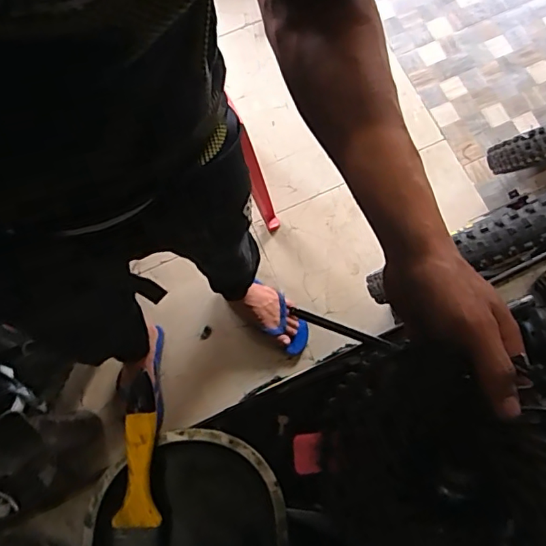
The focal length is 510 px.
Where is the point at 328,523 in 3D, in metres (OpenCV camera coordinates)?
(0.046, 0.194, 0.407)

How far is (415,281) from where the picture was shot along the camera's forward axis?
0.34 m

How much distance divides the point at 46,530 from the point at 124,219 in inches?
10.26

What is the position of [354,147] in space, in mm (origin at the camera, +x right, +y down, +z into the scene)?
(62, -94, 371)

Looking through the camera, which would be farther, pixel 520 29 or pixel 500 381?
pixel 520 29

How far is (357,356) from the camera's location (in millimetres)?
434

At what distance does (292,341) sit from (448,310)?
3.131ft

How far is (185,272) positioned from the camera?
134.2 centimetres

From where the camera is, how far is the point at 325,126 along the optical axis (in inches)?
15.54

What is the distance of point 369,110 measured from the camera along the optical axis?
1.197 ft

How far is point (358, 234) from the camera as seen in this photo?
1.24m

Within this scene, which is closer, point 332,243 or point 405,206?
point 405,206

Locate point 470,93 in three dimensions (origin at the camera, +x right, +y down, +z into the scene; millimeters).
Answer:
(582, -529, 1411)

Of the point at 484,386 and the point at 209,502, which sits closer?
the point at 484,386

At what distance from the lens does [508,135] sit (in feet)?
4.50

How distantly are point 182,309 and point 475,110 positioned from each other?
3.275ft

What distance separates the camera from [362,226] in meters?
1.24

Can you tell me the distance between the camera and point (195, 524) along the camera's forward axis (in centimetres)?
44.3

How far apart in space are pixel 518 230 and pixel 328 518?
18.10 inches

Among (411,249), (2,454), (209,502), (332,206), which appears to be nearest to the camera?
(411,249)

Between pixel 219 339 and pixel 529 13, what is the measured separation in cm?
129.9

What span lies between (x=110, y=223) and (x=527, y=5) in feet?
4.80

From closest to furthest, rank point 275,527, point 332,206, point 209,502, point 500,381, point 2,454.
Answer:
1. point 500,381
2. point 275,527
3. point 209,502
4. point 2,454
5. point 332,206
